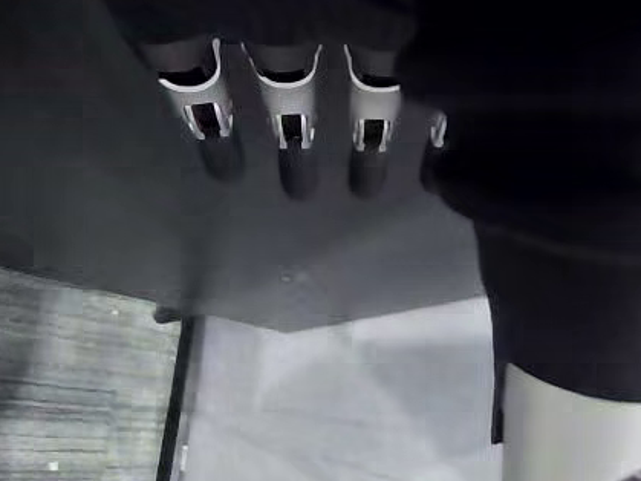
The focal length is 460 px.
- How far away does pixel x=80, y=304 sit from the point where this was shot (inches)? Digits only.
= 26
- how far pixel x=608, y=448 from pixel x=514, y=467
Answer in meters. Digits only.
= 0.02
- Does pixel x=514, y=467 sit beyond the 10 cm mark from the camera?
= Nope
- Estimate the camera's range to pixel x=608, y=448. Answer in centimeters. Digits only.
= 6
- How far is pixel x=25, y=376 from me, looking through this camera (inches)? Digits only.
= 24
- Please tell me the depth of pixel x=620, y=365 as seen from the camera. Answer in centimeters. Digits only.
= 6
